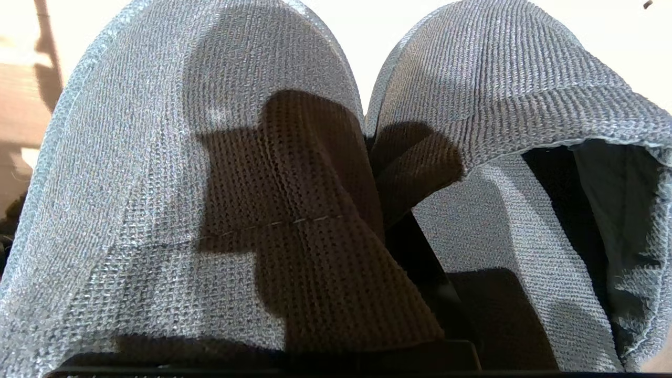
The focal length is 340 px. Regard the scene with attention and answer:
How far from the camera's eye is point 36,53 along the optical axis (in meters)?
0.41

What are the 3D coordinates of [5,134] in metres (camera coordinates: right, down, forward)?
(-0.435, -0.071, 0.437)

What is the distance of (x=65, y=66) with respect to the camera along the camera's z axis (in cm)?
41.4

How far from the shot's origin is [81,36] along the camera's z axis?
403 mm

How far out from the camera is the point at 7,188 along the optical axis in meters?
0.46

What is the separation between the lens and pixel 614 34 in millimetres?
408

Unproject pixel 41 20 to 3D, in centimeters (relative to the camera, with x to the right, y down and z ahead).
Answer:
(-35.3, -20.0, 39.8)

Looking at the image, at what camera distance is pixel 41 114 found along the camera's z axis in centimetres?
42.9

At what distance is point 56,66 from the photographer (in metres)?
0.41

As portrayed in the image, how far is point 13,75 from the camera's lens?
0.42 meters

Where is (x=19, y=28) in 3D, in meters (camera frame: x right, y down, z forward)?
(-0.381, -0.191, 0.400)

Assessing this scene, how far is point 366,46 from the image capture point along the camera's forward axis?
407 millimetres
